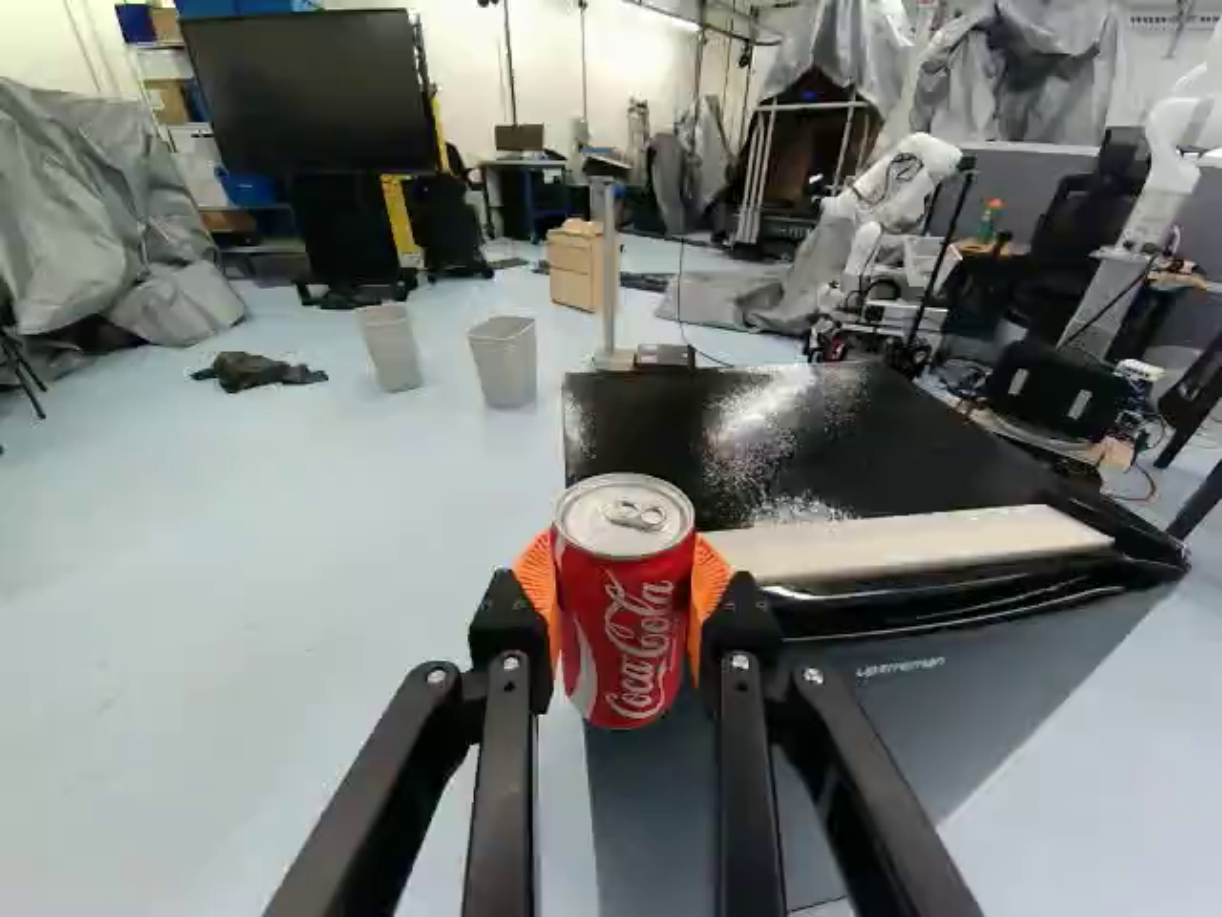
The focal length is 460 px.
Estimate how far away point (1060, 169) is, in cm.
252.3
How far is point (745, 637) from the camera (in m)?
0.140
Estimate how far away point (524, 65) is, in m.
5.767
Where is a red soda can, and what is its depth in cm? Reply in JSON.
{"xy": [627, 639], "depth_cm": 19.0}
